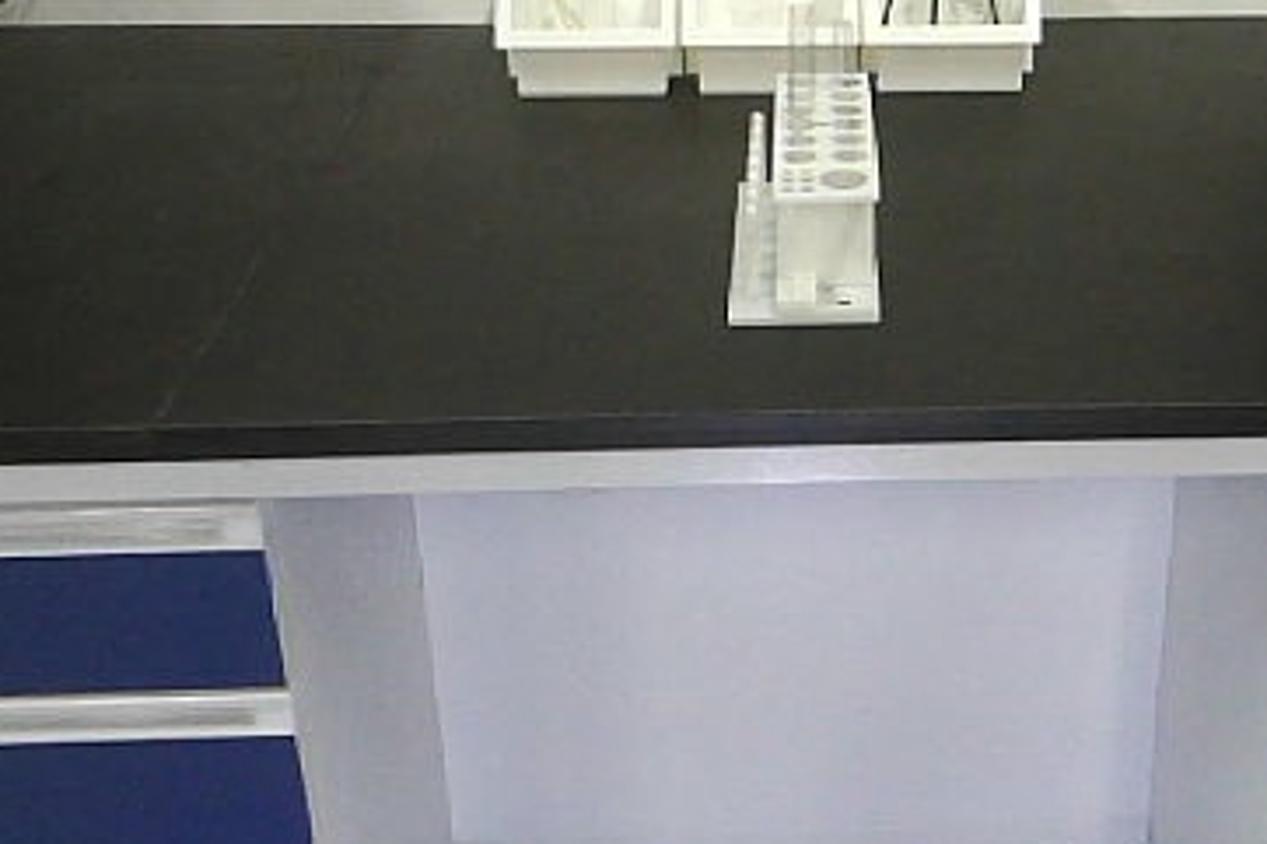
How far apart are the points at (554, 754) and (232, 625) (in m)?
0.547
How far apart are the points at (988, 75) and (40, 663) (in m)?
0.861
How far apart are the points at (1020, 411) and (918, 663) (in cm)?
60.0
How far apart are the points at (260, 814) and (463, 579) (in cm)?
34.7
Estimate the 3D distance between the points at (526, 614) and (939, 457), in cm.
60.6
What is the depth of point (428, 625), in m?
1.520
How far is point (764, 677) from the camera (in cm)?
157.6
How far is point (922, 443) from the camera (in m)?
1.057
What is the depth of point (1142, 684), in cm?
159.1
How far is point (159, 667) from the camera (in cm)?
113.4
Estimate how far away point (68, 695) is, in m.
1.139
